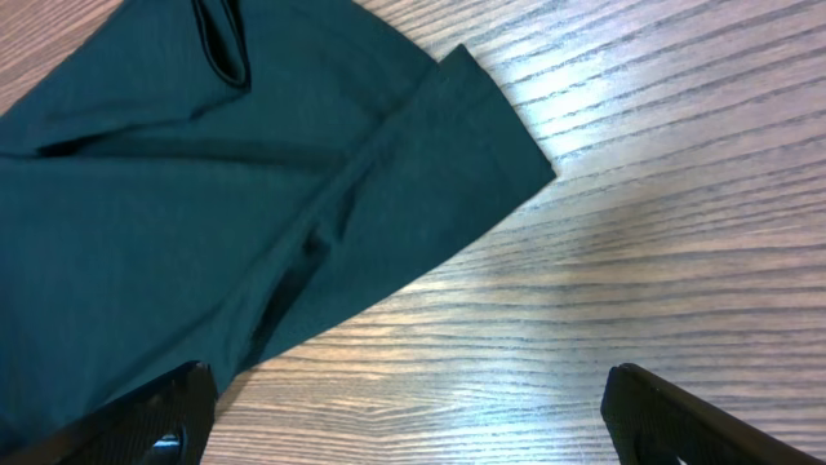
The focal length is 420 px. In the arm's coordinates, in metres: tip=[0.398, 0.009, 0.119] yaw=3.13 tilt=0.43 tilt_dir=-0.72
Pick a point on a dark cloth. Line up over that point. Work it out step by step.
Dark cloth: at (256, 163)
Where the gripper would land: (492, 262)
Gap right in the image ≈ -0.146 m
Gap up in the image ≈ 0.049 m
Image right, in the arm's axes = (cos(yaw), sin(yaw)) = (cos(3.13), sin(3.13)) = (-1.000, 0.012)
Image up, in the arm's axes = (-sin(yaw), cos(yaw)) = (-0.012, -1.000)
Move = gap right × image right + gap up × image up = -0.146 × (-1.000, 0.012) + 0.049 × (-0.012, -1.000) = (0.145, -0.051) m
Goal = tip + move = (0.398, 0.009) + (0.145, -0.051) = (0.543, -0.042) m
Length of the move = √(0.145² + (-0.051)²) = 0.154 m
Lined up before the move (within 0.02 m)? 0.154 ≥ 0.02, so no
